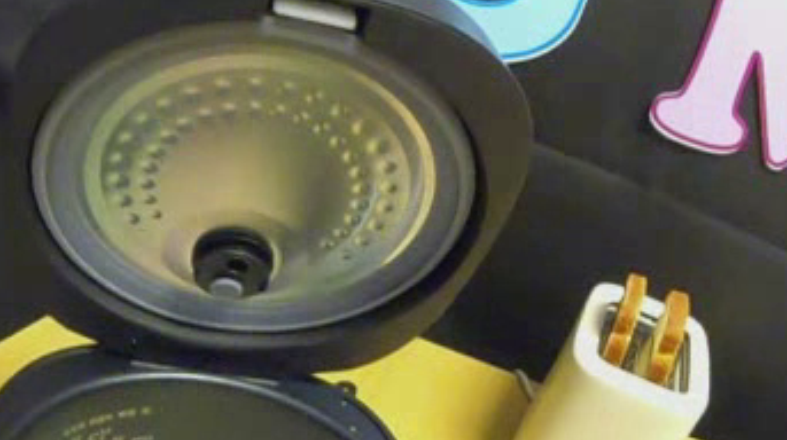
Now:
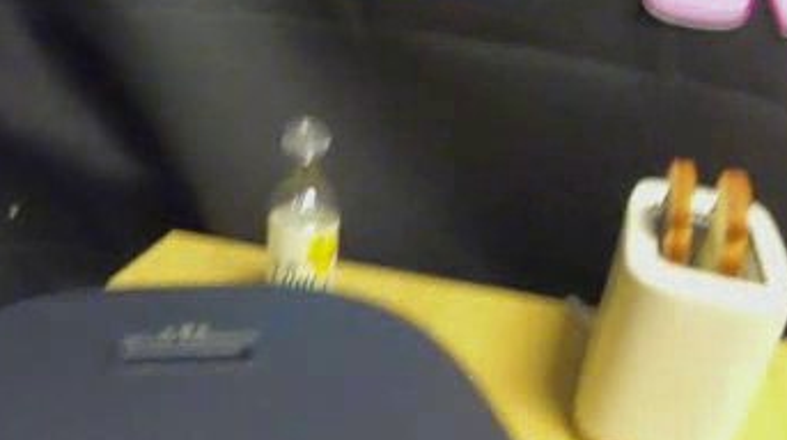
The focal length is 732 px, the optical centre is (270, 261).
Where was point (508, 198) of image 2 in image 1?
[482, 271]
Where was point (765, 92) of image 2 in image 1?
[735, 219]
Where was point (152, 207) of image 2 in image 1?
hidden
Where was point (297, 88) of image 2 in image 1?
hidden
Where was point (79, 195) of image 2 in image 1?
hidden
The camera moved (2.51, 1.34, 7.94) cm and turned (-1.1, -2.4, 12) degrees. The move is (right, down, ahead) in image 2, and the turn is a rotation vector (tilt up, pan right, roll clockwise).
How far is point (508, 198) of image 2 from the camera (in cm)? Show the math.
Same point in image 1: (482, 271)
Lens distortion: too large to triangulate
Depth by eye ≈ 72.2 cm
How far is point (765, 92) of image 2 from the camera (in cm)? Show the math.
Same point in image 1: (735, 219)
Lens distortion: too large to triangulate
Depth by eye ≈ 58.9 cm
